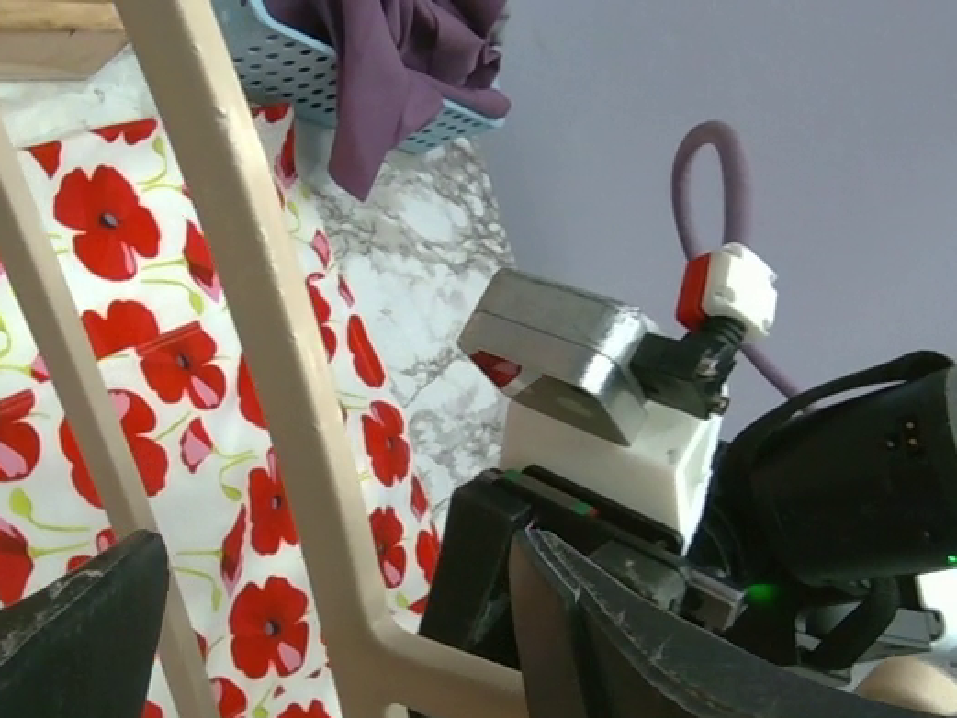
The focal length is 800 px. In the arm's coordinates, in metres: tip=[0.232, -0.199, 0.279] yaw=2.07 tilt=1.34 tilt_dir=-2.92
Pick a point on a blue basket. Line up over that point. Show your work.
Blue basket: at (283, 61)
Spot straight below the gripper: (341, 546)
Offset right in the picture: about 0.152 m (measured parallel to the ground, though from here the point appears left of the landing spot)
Offset up in the picture: about 0.368 m
Picture right, in the arm's axes = (cos(yaw), sin(yaw)) = (cos(2.07), sin(2.07)) = (-0.479, 0.878)
Picture up, in the arm's axes = (-sin(yaw), cos(yaw)) = (-0.878, -0.479)
Move = offset right * picture right + offset up * picture up = 0.152 * (-0.479, 0.878) + 0.368 * (-0.878, -0.479) = (-0.396, -0.043) m
Target = tip + move = (0.232, -0.199) + (-0.396, -0.043) = (-0.164, -0.242) m
Length of the move = sqrt((-0.396)^2 + (-0.043)^2) = 0.398 m
Lined up already (within 0.02 m)? 0.398 >= 0.02, so no
